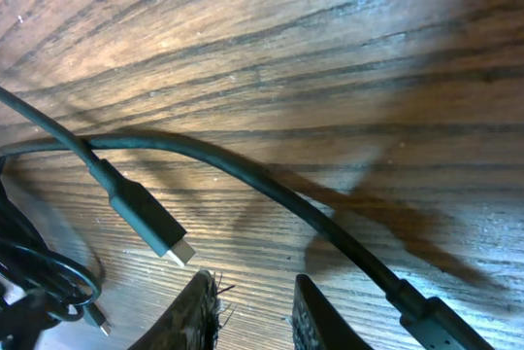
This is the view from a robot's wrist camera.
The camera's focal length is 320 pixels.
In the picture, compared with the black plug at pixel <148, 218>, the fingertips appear lower.
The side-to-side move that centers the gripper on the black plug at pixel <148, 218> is 3.1 centimeters to the left.
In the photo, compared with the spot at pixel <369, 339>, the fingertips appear higher.
